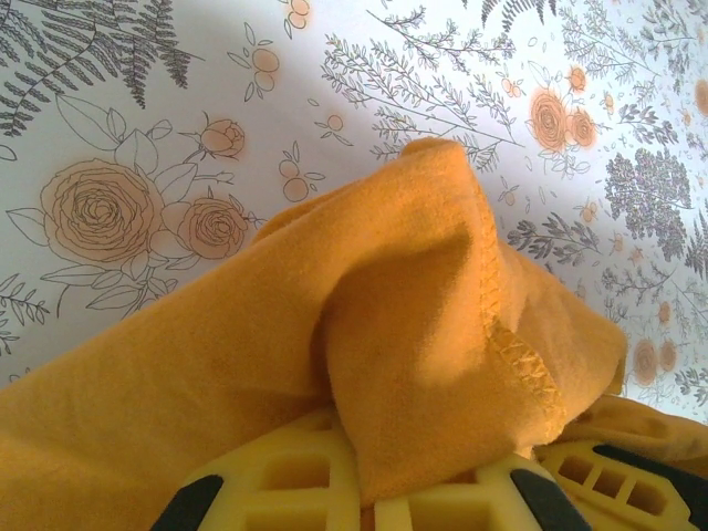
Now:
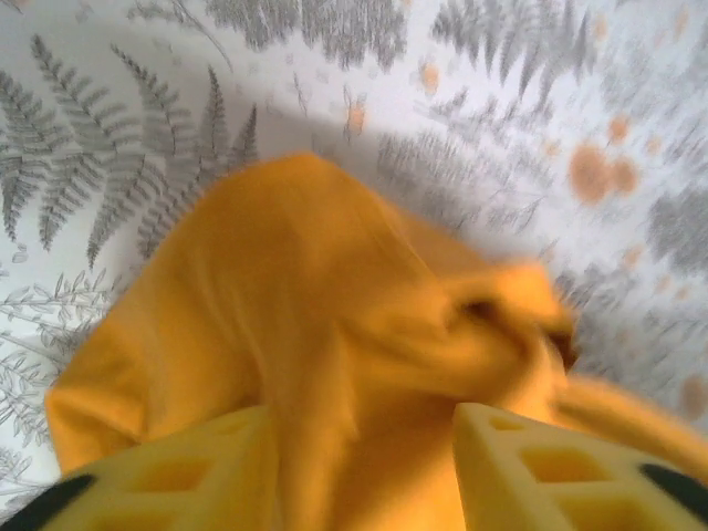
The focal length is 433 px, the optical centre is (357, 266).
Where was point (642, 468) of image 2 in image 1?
on the gripper
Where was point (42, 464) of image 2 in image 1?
out of view
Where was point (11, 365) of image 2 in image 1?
out of view
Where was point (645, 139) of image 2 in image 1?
[603, 94]
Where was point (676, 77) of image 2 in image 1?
[630, 39]
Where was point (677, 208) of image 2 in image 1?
[632, 169]
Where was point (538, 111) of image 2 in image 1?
[500, 44]
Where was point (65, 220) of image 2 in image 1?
out of view
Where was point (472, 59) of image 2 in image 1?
out of view
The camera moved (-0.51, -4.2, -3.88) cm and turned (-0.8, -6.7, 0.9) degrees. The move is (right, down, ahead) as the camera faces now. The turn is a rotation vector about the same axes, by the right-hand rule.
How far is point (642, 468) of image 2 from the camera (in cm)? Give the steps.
Same point in image 1: it moves with the camera, so can't triangulate
Depth by eye: about 6.3 cm
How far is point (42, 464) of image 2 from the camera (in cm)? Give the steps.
Same point in image 1: out of view, so can't triangulate
Depth by eye: about 17.9 cm
